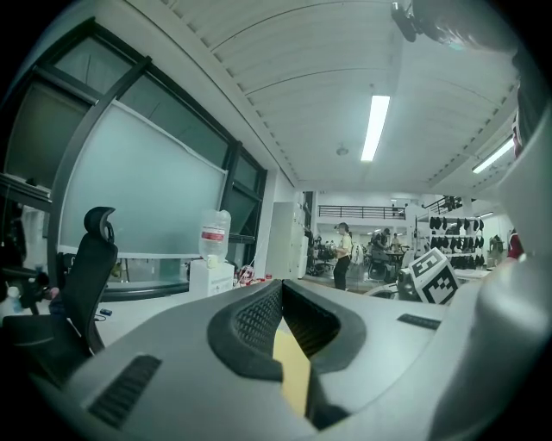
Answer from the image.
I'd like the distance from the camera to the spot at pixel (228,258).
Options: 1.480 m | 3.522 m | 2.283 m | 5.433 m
2.283 m

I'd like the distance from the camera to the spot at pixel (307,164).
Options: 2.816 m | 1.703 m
2.816 m

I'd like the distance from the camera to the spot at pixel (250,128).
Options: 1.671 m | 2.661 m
1.671 m

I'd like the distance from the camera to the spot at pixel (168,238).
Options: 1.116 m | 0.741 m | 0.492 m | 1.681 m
1.116 m

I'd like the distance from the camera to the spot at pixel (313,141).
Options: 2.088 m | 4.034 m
2.088 m

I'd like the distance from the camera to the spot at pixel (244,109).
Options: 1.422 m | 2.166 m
1.422 m

